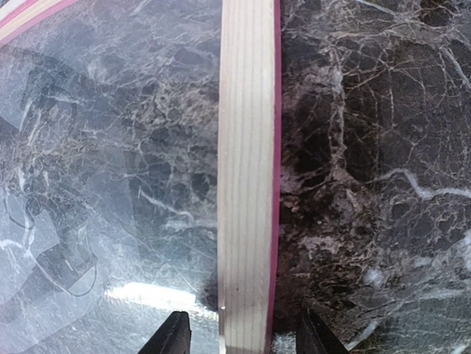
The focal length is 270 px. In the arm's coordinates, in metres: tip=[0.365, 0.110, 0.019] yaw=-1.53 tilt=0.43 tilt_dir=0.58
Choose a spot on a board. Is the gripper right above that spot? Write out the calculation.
Board: pixel (250, 56)
Where the gripper would land: (243, 323)
Gap right in the picture ≈ 0.007 m
Gap up in the picture ≈ 0.092 m
Picture right, in the arm's axes = (cos(yaw), sin(yaw)) = (cos(-1.53), sin(-1.53)) = (0.041, -0.999)
Picture up, in the arm's axes = (-sin(yaw), cos(yaw)) = (0.999, 0.041)
Move = gap right * picture right + gap up * picture up = 0.007 * (0.041, -0.999) + 0.092 * (0.999, 0.041) = (0.092, -0.003) m
Target = tip + move = (0.365, 0.110) + (0.092, -0.003) = (0.457, 0.107) m
Length of the move = sqrt(0.092^2 + (-0.003)^2) = 0.092 m
Lined up (within 0.02 m)? 0.092 >= 0.02, so no
